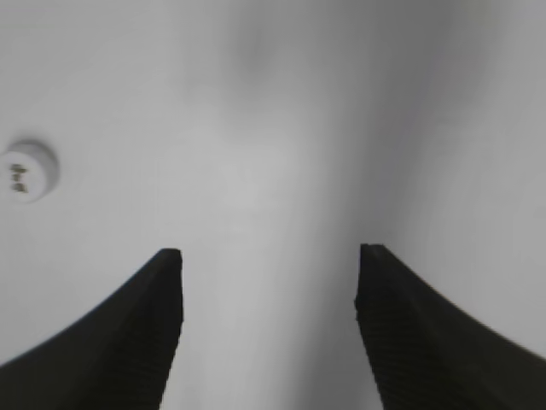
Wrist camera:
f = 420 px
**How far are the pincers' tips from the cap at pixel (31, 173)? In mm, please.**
166 mm.

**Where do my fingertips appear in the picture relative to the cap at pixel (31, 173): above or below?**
Below.

